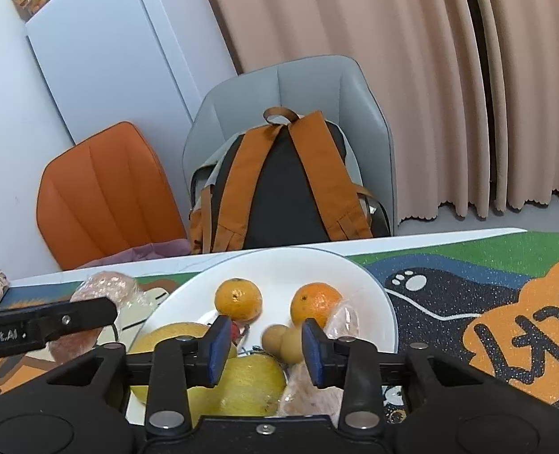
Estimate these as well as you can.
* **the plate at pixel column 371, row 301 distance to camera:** 0.23 m
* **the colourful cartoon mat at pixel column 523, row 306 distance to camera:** 0.21 m
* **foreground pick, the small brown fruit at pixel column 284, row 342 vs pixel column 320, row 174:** the small brown fruit at pixel column 284, row 342
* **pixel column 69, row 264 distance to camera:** 0.95 m
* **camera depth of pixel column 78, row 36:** 0.80 m
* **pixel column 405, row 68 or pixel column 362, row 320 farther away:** pixel column 405, row 68
